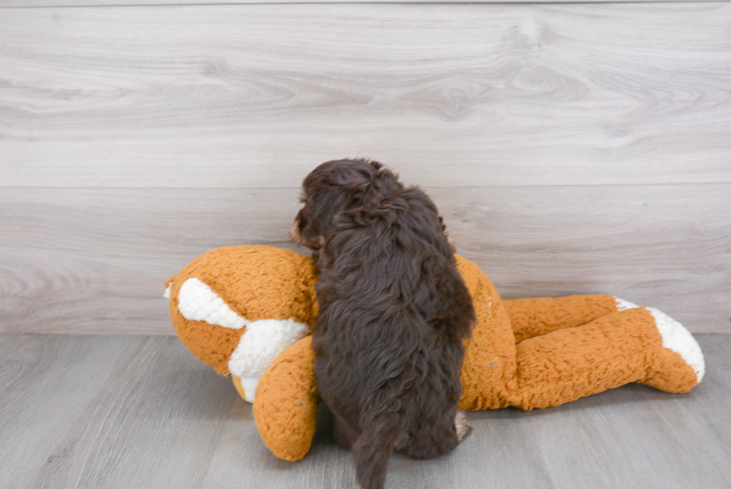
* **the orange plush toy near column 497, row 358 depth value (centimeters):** 88.9
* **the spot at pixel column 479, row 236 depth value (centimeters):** 102.4
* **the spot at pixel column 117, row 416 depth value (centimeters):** 91.4
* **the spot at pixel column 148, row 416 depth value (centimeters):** 91.5
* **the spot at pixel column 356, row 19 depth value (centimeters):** 94.6
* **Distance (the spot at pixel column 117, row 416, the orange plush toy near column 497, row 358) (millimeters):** 466
